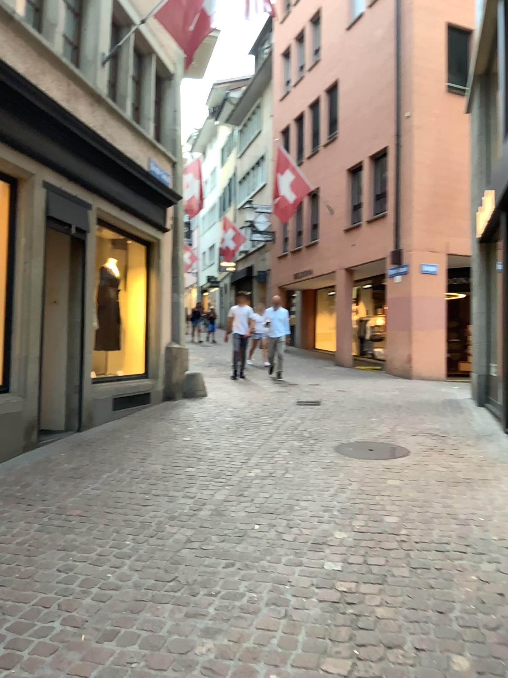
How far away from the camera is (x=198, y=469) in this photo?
4773mm

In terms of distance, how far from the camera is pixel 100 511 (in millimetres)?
3723

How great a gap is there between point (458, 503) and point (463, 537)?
593 millimetres

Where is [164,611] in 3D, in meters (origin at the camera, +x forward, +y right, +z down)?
(2.48, -0.39, 1.23)

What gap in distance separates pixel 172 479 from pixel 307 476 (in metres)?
1.07

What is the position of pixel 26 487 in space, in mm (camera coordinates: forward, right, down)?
(4172, -1673, 1149)

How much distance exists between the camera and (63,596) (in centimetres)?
262

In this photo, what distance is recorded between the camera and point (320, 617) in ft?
7.95

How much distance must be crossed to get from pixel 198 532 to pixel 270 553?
52 centimetres

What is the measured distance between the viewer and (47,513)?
144 inches

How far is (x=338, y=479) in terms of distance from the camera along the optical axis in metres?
4.41

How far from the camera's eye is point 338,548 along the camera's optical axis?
3131 millimetres

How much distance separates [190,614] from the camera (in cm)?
246

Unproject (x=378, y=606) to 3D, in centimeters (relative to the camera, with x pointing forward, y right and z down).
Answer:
(250, 55, 121)

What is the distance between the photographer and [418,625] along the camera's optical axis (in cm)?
235
